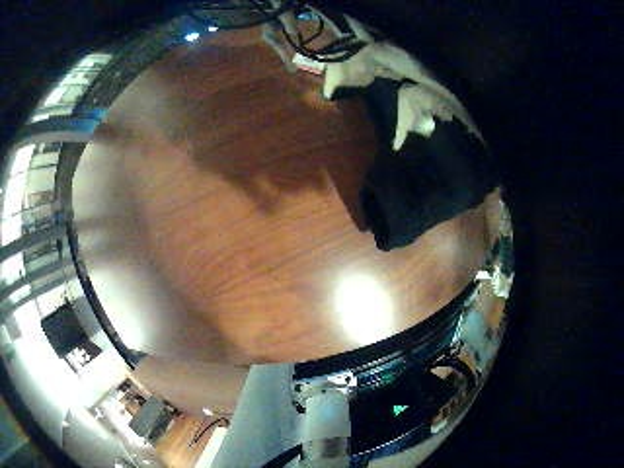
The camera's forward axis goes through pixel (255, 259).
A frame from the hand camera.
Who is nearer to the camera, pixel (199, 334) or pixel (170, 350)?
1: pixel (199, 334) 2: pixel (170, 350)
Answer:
1
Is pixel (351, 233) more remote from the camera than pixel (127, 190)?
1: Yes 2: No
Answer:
2
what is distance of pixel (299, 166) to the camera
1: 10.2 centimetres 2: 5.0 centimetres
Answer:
1
